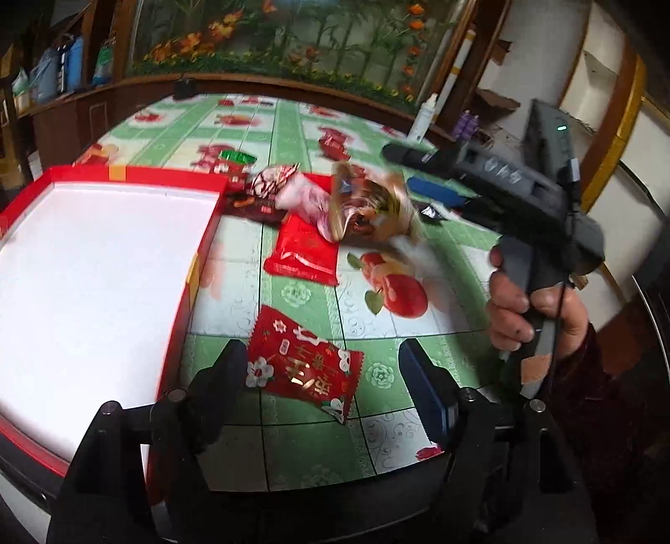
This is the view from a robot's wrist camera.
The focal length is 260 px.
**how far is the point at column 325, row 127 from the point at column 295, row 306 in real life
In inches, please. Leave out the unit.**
18.9

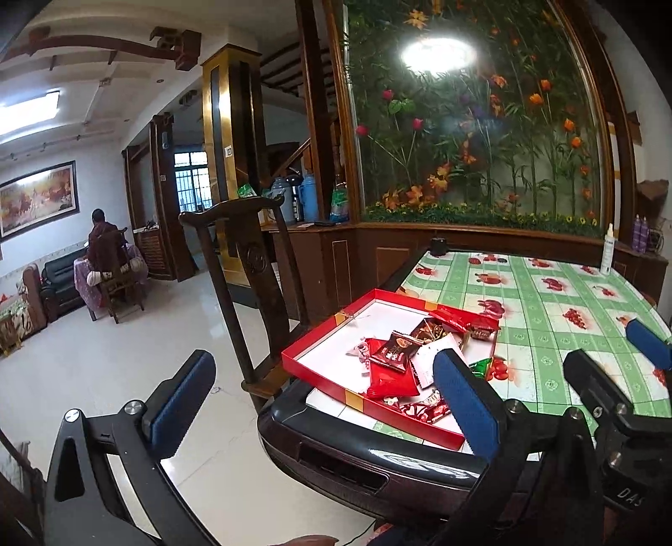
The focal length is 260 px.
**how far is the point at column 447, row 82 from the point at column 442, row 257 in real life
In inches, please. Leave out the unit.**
47.8

